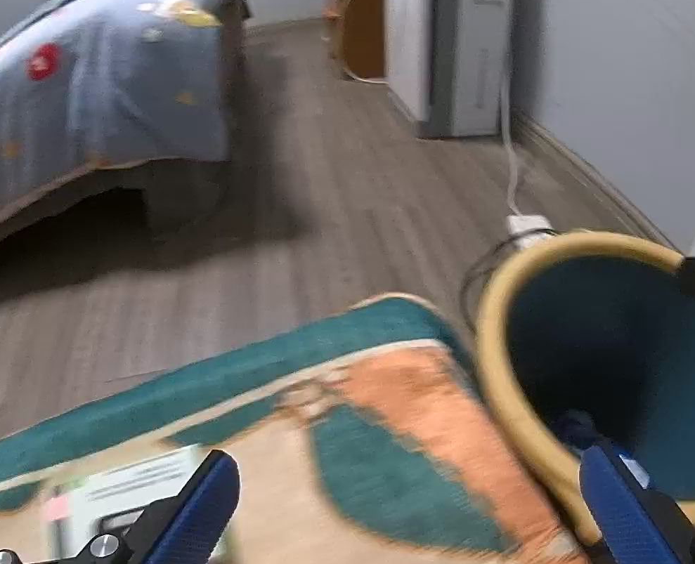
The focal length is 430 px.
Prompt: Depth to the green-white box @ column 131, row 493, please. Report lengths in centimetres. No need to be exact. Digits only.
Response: 21

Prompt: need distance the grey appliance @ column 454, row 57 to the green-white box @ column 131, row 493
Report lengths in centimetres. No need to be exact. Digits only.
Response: 108

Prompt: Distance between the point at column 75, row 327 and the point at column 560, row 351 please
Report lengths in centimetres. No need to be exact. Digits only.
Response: 79

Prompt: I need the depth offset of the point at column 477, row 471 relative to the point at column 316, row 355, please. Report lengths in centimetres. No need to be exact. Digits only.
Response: -6

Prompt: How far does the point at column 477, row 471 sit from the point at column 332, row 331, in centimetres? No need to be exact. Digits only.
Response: 13

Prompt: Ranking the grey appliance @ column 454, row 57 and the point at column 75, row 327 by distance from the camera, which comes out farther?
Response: grey appliance @ column 454, row 57

